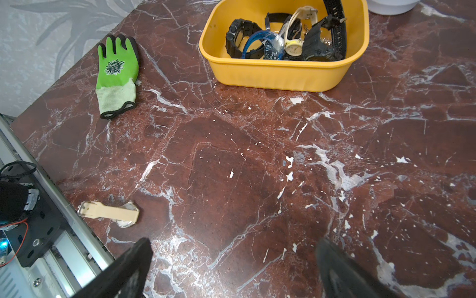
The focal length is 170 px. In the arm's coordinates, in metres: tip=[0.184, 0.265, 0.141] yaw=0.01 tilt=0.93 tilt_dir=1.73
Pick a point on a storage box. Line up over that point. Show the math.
Storage box: at (270, 75)
Going straight down, the gripper lands at: (253, 241)
Offset right in the picture: about 0.039 m
Offset up in the picture: about 0.214 m
Picture right, in the arm's axes = (cos(yaw), sin(yaw)) = (cos(0.01), sin(0.01)) = (1.000, 0.010)
Picture up, in the arm's axes = (-sin(yaw), cos(yaw)) = (-0.010, 1.000)
Move = offset right * picture right + offset up * picture up = 0.039 * (1.000, 0.010) + 0.214 * (-0.010, 1.000) = (0.037, 0.214) m
Target = tip + move = (0.184, 0.265) + (0.037, 0.214) = (0.221, 0.479) m
Distance to move = sqrt(0.037^2 + 0.214^2) = 0.217 m
Lined up already (within 0.02 m)? 0.217 >= 0.02, so no
